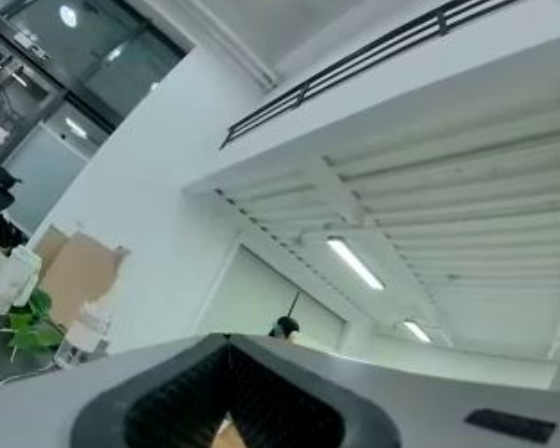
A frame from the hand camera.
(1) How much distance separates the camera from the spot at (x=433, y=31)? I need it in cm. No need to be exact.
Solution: 173cm
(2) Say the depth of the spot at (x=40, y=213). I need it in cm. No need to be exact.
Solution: 251cm
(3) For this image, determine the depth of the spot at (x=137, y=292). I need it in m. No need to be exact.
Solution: 3.05m
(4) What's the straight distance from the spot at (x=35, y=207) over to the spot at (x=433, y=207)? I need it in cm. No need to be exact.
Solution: 434cm
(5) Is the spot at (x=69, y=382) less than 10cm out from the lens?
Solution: yes
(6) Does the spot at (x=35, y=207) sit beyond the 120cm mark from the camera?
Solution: yes
